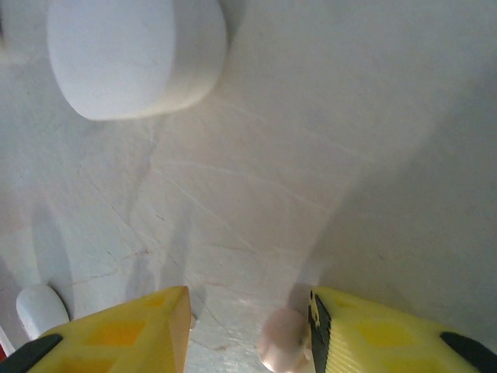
Would the small white earbud at [37, 310] need a longer hook than the pale pink earbud at [282, 343] to pull it in to the camera?
Answer:
Yes.
If this shot were printed on clear film and looked at from the back, would the small white earbud at [37, 310] appear on the right or left of the pale pink earbud at [282, 343]?
Answer:
Right.
